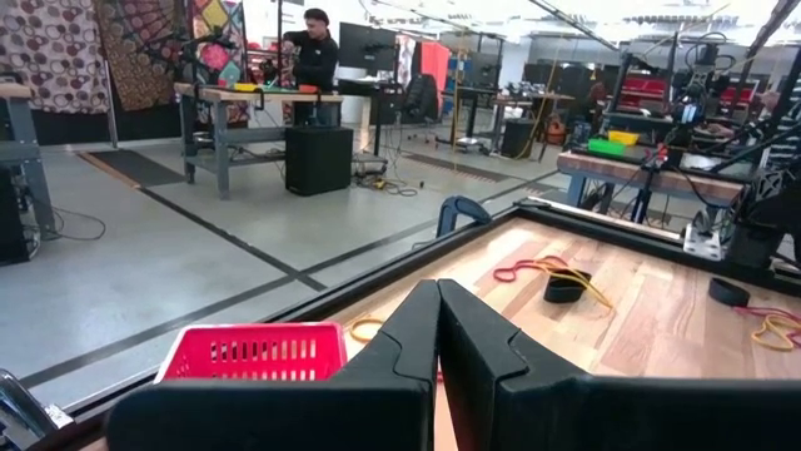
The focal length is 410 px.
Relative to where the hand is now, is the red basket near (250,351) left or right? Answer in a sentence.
Measured against the claw, the red basket near (250,351) lies left.
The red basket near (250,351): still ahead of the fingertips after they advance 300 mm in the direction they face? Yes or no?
no
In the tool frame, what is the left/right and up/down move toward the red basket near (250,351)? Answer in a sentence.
The alignment correction needed for the red basket near (250,351) in the gripper frame is 120 mm left and 126 mm down.
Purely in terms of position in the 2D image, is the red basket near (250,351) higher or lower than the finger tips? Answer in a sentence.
In the 2D image, the red basket near (250,351) appears lower than the finger tips.
